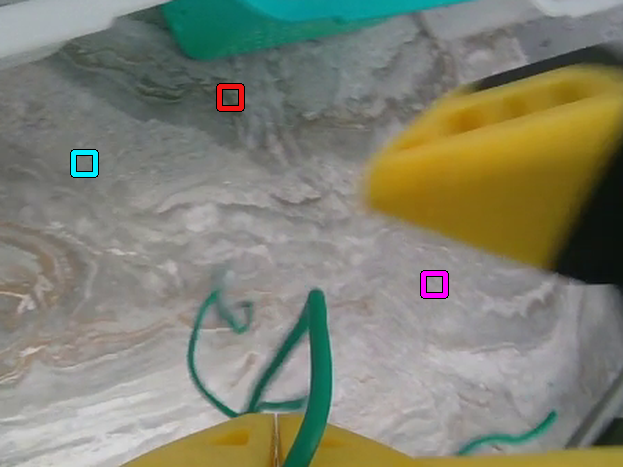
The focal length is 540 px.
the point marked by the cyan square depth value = 11.2 inches
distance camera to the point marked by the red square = 14.0 inches
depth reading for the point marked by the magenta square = 16.5 inches
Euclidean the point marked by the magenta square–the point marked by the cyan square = 10.5 inches
